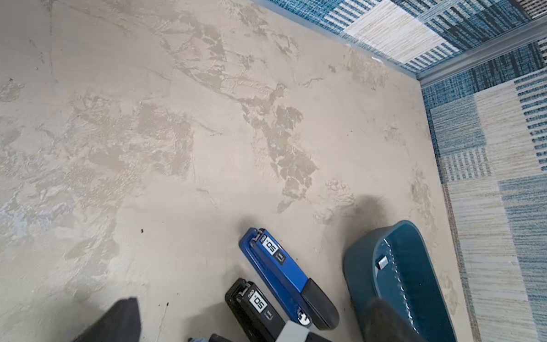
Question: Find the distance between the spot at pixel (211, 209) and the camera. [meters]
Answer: I'd estimate 0.394 meters.

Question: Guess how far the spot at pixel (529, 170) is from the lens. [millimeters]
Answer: Around 736 millimeters.

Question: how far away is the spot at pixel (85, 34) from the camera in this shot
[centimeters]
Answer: About 33.1 centimeters.

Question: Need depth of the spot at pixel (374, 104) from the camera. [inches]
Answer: The depth is 27.5 inches.

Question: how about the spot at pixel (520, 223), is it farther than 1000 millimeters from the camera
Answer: no

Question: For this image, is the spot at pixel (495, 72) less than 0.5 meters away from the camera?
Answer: no

